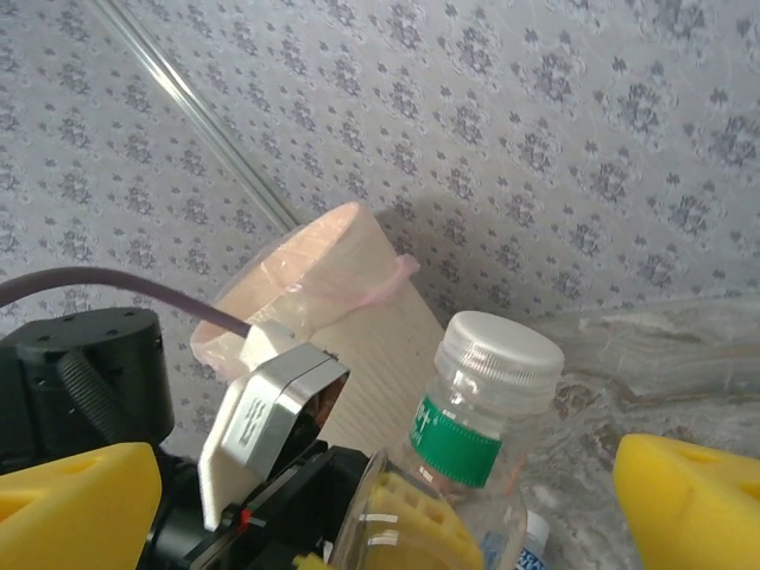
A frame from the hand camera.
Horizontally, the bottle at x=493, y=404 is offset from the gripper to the right.
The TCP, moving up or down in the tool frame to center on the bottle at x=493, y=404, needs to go 2.3 cm down.
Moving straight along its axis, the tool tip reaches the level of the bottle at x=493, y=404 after 4.5 cm.
